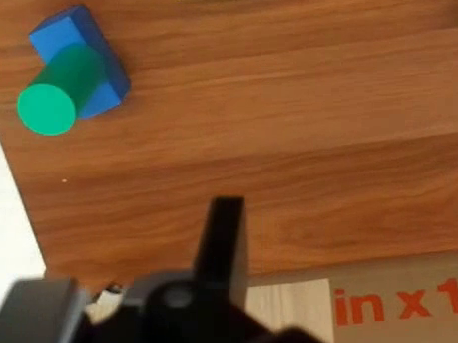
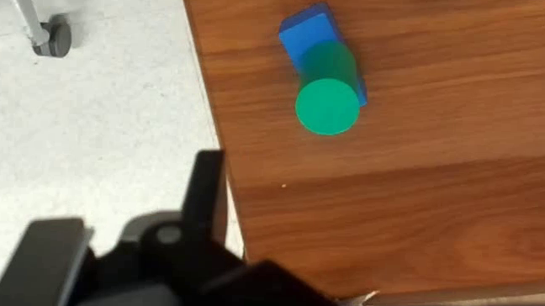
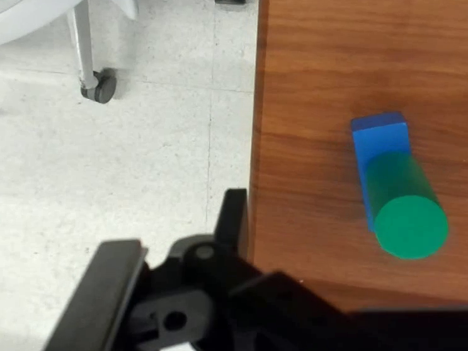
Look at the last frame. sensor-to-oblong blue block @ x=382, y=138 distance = 238 mm
